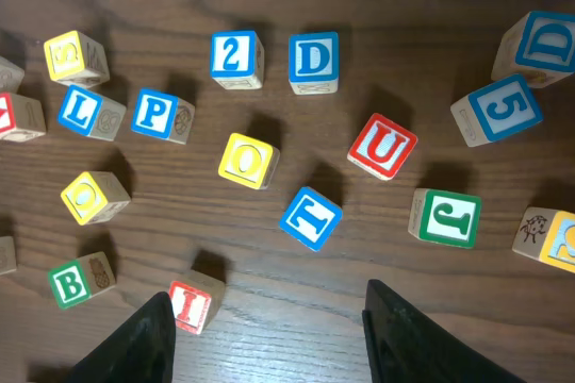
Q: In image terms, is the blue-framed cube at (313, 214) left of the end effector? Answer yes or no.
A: No.
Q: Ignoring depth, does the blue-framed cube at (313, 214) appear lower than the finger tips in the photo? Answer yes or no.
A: No.
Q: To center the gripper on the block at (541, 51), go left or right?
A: Right.
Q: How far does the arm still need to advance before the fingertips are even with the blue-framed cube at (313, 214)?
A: About 11.6 cm.
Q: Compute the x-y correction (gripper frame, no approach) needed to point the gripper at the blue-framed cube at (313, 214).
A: Right by 3.3 cm; down by 3.1 cm.
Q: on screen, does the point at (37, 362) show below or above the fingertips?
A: Below.
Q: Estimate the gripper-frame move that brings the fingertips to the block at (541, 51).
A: Right by 15.3 cm; up by 6.2 cm; forward by 13.0 cm.
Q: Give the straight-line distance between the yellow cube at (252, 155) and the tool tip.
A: About 13.9 cm.
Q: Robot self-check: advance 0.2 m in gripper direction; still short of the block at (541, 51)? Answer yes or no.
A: No.
